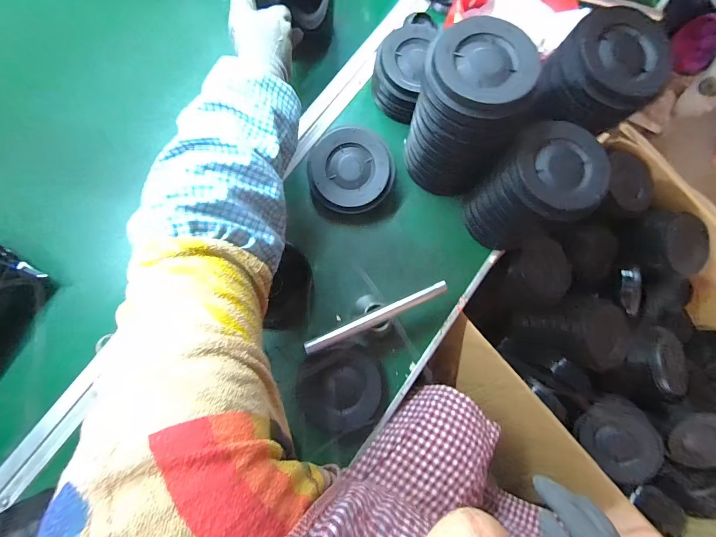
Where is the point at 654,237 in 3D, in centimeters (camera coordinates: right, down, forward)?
(53.6, -5.7, 60.9)

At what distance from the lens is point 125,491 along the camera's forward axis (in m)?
0.15

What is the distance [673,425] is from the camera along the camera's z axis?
591mm

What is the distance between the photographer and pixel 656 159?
631mm

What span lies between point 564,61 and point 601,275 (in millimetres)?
409

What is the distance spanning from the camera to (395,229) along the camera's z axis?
1.700ft

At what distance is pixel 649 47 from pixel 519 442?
0.60m

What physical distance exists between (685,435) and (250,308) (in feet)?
2.54

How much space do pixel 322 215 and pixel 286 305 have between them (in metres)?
0.14

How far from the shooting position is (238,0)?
1.258 feet

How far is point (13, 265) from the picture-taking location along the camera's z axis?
0.43m

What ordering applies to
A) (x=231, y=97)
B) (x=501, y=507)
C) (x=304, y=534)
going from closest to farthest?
1. (x=304, y=534)
2. (x=231, y=97)
3. (x=501, y=507)

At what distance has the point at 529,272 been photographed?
0.59 m

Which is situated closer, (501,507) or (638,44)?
(638,44)

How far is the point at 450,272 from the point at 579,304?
26.8cm

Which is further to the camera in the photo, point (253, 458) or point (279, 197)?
point (279, 197)

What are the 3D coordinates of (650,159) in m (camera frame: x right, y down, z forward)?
(0.549, -0.206, 0.630)

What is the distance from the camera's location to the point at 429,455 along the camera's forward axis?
439mm

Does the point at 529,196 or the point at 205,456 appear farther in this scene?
the point at 529,196

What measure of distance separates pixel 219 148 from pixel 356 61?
1.112 feet

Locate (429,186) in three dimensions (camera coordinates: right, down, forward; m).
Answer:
(0.108, -0.125, 0.509)

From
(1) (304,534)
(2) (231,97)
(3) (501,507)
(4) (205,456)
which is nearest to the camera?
(4) (205,456)

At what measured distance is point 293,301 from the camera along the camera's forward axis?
1.607ft
